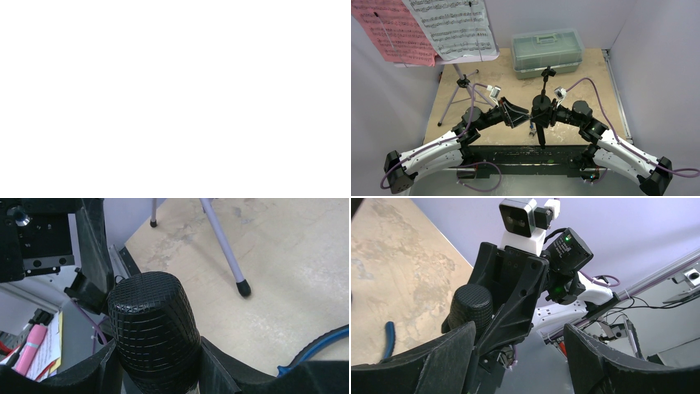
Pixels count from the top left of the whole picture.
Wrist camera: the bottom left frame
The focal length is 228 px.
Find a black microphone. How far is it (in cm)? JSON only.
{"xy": [155, 323], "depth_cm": 9.8}
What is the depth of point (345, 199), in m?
0.35
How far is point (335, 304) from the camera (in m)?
0.29
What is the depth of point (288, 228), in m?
0.39
